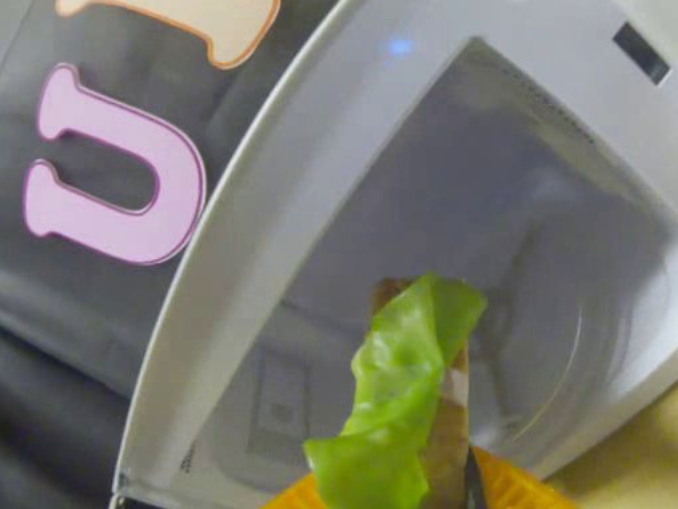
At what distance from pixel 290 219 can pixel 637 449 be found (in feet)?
0.77

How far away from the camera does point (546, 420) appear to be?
204 millimetres

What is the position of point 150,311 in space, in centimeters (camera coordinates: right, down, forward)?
(-30.8, 9.9, 64.5)

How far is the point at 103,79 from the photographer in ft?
1.47

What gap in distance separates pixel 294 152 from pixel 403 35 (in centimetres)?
4.2

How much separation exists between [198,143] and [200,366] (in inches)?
17.06

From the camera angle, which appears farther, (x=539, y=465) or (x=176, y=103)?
(x=176, y=103)

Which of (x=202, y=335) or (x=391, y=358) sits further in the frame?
(x=202, y=335)

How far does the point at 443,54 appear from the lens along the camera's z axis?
0.09 m

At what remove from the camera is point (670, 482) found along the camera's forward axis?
0.14 metres

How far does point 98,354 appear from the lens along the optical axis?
0.69 meters

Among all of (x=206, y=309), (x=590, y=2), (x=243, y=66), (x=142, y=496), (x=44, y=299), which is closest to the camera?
(x=590, y=2)

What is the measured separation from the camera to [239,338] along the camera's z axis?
13.9 centimetres

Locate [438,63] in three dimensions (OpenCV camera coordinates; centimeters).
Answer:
(2.2, -5.3, 9.4)

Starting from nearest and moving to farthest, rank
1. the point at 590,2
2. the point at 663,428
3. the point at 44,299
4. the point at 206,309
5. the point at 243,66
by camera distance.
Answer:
the point at 590,2 → the point at 206,309 → the point at 663,428 → the point at 243,66 → the point at 44,299

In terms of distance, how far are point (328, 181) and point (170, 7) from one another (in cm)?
47.8

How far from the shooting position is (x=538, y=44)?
0.291 feet

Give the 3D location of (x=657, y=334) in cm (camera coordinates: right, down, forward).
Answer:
(15.5, 4.4, 16.7)

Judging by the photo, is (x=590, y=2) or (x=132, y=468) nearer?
(x=590, y=2)

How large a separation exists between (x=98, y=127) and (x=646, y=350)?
62.0 cm

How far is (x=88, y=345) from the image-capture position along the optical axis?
26.75 inches

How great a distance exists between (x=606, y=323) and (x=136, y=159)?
0.55m

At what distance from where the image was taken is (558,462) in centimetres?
20.1
